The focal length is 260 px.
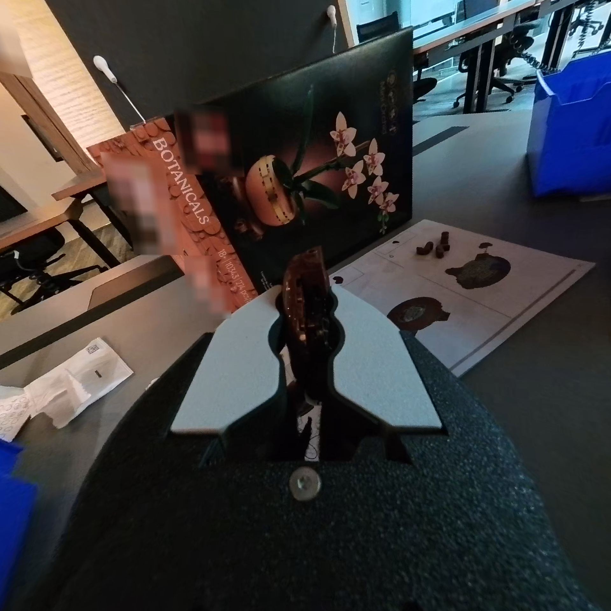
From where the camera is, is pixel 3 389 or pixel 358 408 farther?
pixel 3 389

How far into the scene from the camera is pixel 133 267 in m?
0.507

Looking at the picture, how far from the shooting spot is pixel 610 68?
1.084 feet

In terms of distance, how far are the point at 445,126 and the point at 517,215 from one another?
468 millimetres

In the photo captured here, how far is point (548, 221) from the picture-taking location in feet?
0.910

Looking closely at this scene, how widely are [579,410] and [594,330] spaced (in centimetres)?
7.0

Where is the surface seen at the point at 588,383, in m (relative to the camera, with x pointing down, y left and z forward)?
(0.048, -0.176, 0.160)

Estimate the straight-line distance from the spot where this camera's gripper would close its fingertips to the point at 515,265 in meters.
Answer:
0.227

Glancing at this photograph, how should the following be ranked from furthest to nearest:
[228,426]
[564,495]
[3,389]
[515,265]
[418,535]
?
1. [3,389]
2. [515,265]
3. [564,495]
4. [228,426]
5. [418,535]

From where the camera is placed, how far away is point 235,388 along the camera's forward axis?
7.4 centimetres

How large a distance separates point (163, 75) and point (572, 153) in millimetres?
421

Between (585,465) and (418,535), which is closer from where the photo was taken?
(418,535)

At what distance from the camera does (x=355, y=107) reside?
0.787ft

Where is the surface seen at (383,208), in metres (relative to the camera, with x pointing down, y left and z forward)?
(-0.120, -0.096, 0.318)

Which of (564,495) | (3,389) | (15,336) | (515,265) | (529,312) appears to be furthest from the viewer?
(15,336)

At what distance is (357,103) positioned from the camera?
0.239 metres

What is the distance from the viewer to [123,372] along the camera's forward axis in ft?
0.925

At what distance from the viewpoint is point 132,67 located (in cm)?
24.8

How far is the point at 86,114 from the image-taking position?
0.248 meters

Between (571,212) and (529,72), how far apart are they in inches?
170.43

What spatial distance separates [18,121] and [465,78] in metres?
5.743

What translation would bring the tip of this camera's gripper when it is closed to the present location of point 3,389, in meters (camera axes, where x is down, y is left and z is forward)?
(0.104, 0.340, 0.144)

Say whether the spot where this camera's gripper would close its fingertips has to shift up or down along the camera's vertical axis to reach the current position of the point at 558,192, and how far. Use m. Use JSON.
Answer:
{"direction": "up", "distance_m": 0.119}

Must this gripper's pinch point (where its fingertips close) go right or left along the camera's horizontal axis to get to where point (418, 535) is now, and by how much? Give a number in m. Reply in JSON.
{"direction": "right", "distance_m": 0.019}

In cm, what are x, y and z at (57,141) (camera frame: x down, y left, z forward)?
(-119.4, 181.1, 186.9)

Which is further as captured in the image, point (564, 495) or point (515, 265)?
point (515, 265)

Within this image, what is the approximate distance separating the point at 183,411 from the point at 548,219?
387 mm
